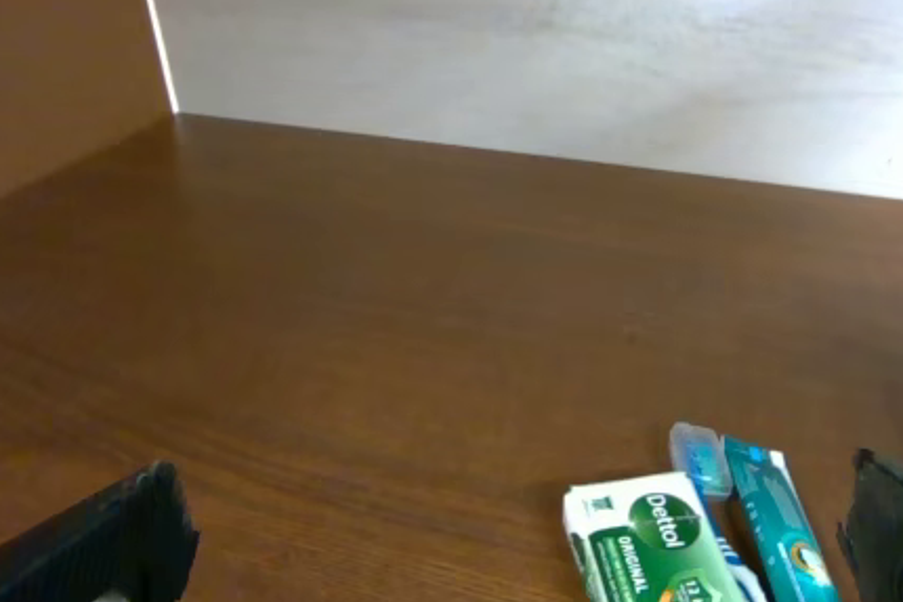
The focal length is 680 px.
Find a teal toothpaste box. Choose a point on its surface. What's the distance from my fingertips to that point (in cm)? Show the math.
Where the fingertips would meet: pixel (519, 496), depth ≈ 9.5 cm
Teal toothpaste box: pixel (805, 592), depth ≈ 24.8 cm
Ahead = object depth − fingertip depth = 24.8 − 9.5 = 15.3 cm
Right of the fingertips ≈ 10.3 cm
Down from the fingertips ≈ 9.0 cm
Distance = √(ahead² + right² + down²) = √(15.3² + 10.3² + 9.0²) = 20.5 cm
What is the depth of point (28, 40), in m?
0.587
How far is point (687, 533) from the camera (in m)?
0.258
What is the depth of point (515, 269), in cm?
48.1
